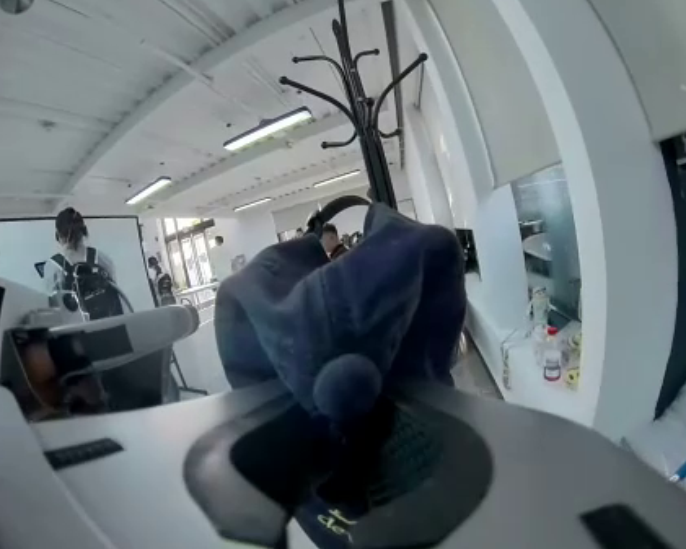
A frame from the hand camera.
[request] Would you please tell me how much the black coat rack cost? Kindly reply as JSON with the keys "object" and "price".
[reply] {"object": "black coat rack", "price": "can't tell from the photo"}
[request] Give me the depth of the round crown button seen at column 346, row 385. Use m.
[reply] 0.07
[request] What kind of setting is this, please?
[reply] A bright indoor room with white walls
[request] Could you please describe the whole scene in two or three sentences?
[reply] A dark blue piece of fabric headwear with a round button sits close to the camera, with a black coat rack rising behind it. The room is bright and white, with long ceiling lights and a row of windows along the right side. On the left, a person wearing a backpack stands with their back to the camera, and some bottles and small items rest on a ledge to the right.
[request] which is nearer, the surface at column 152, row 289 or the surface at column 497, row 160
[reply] surface at column 497, row 160
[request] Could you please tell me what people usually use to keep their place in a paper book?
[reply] A bookmark
